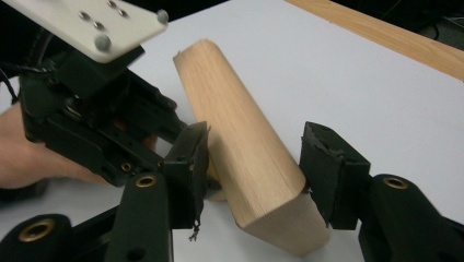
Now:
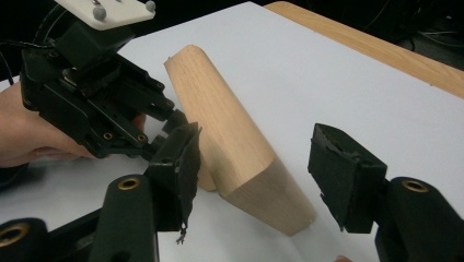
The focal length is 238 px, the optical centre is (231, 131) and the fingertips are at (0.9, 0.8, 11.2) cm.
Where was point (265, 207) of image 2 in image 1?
[283, 234]
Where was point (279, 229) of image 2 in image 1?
[292, 252]
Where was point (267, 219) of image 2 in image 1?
[282, 246]
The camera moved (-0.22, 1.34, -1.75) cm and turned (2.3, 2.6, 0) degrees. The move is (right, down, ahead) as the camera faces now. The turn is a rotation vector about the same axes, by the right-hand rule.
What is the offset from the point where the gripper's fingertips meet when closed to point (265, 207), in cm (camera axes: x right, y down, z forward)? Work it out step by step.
Same point in image 1: (283, 234)
Lens distortion: small
With the camera's turn undone = (283, 234) rotated by (-2.3, -2.6, 0) degrees = (273, 245)
Disparity in y = 245 - 207 = 38 px
Pixels from centre = 245 - 131 = 114 px
Depth = (focal length · move down - pixels from centre · move ahead) / disparity = (238 · 1.34 - 114 · (-1.75)) / 38 = (318.92 - (-199.5)) / 38 = 518.42 / 38 = 13.6 cm
Right of the camera = (x - centre x) · depth / focal length = (265 - 231) · 13.6 / 238 = 1.9 cm
Down from the camera = (y - centre y) · depth / focal length = (207 - 131) · 13.6 / 238 = 4.3 cm
Offset = (right, down, depth) - fingertips = (1.9, 4.3, 13.6) - (0.9, 0.8, 11.2) = (1.0, 3.5, 2.4) cm
Would the fingertips close on that exact spot? no
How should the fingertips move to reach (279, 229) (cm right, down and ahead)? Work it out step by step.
Same point in image 1: (292, 252)
Lens distortion: small
With the camera's turn undone = (292, 252) rotated by (-2.3, -2.6, 0) degrees = (282, 263)
Disparity in y = 263 - 229 = 34 px
Pixels from centre = 263 - 131 = 132 px
Depth = (focal length · move down - pixels from centre · move ahead) / disparity = (238 · 1.34 - 132 · (-1.75)) / 34 = (318.92 - (-231)) / 34 = 549.92 / 34 = 16.2 cm
Right of the camera = (x - centre x) · depth / focal length = (279 - 231) · 16.2 / 238 = 3.3 cm
Down from the camera = (y - centre y) · depth / focal length = (229 - 131) · 16.2 / 238 = 6.7 cm
Offset = (right, down, depth) - fingertips = (3.3, 6.7, 16.2) - (0.9, 0.8, 11.2) = (2.4, 5.9, 5.0) cm
Would the fingertips close on that exact spot? no
